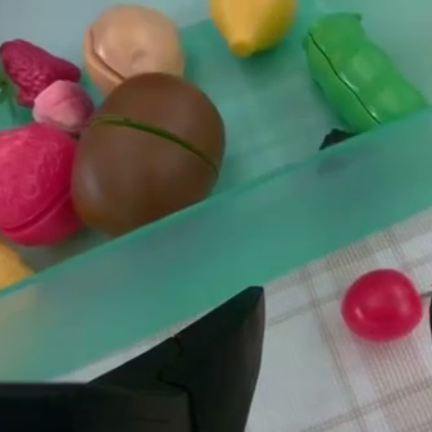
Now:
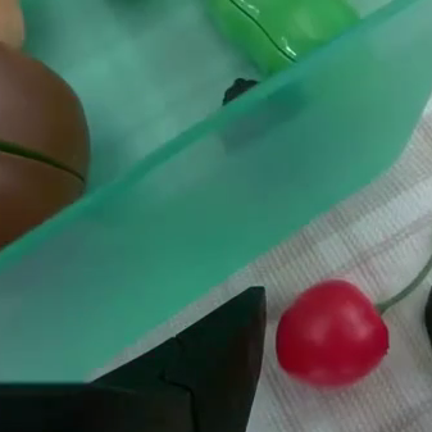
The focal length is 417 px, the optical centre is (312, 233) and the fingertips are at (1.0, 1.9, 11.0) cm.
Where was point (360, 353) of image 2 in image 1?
[402, 319]
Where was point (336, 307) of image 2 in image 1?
[389, 286]
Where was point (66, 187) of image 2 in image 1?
[209, 179]
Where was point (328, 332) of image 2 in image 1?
[381, 302]
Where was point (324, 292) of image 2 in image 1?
[381, 276]
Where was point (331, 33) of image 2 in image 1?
[406, 110]
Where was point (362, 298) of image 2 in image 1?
[408, 282]
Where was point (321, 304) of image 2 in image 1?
[378, 283]
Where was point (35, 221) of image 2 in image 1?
[188, 196]
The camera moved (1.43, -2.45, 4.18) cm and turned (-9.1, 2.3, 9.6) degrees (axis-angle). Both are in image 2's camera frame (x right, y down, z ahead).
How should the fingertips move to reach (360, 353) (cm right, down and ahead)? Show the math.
In image 1: (402, 319)
Lens distortion: small
Without the rotation = (402, 319) rotated by (9.1, -2.3, -9.6) degrees = (391, 237)
Shift in y = 237 - 353 = -116 px
Pixels from centre = 237 - 233 = 4 px
Depth = (focal length * move down - pixels from centre * move ahead) / shift = (417 * (-2.45) - 4 * 4.18) / (-116) = (-1021.65 - 16.72) / (-116) = -1038.37 / (-116) = 9.0 cm
Right of the camera = (x - centre x) * depth / focal length = (360 - 312) * 9.0 / 417 = 1.0 cm
Down from the camera = (y - centre y) * depth / focal length = (353 - 233) * 9.0 / 417 = 2.6 cm
From the fingertips = (right, down, depth) - fingertips = (1.0, 2.6, 9.0) - (1.0, 1.9, 11.0) = (0.0, 0.7, -2.0) cm
Between the fingers? yes
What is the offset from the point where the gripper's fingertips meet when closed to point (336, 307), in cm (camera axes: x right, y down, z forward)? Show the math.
In image 1: (389, 286)
Lens distortion: small
Without the rotation = (389, 286) rotated by (9.1, -2.3, -9.6) degrees = (374, 208)
Shift in y = 208 - 307 = -99 px
Pixels from centre = 208 - 233 = -25 px
Depth = (focal length * move down - pixels from centre * move ahead) / shift = (417 * (-2.45) - (-25) * 4.18) / (-99) = (-1021.65 - (-104.5)) / (-99) = -917.15 / (-99) = 9.3 cm
Right of the camera = (x - centre x) * depth / focal length = (336 - 312) * 9.3 / 417 = 0.5 cm
Down from the camera = (y - centre y) * depth / focal length = (307 - 233) * 9.3 / 417 = 1.7 cm
From the fingertips = (right, down, depth) - fingertips = (0.5, 1.7, 9.3) - (1.0, 1.9, 11.0) = (-0.5, -0.2, -1.7) cm
Between the fingers? yes
